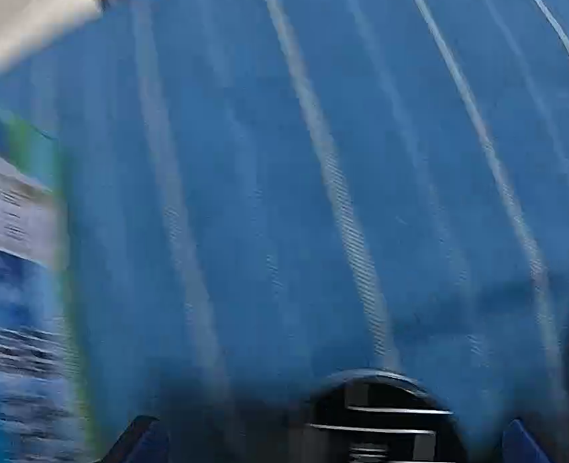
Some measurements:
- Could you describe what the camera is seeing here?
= The view is mostly a blue fabric surface with pale stripes running across it. A blurry item with green, white and blue areas is at the left edge, and a dark rounded object with light markings is at the bottom. A small cream-coloured patch shows in the top left corner.
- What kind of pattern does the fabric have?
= Pale stripes
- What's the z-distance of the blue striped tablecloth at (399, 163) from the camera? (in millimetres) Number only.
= 145
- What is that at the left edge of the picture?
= It's a blurry, flat-looking item with a green border and white and blue areas, but it's too unclear to say exactly what it is.
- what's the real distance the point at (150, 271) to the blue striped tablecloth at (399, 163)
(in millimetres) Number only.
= 101
